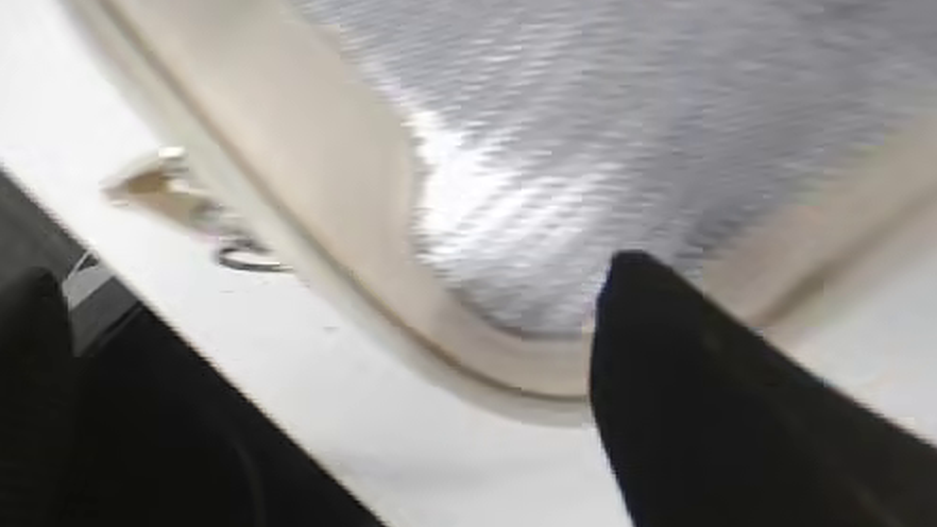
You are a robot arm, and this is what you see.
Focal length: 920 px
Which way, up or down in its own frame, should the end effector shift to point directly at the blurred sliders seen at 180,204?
down

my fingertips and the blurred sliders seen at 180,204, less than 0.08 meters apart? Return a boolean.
false

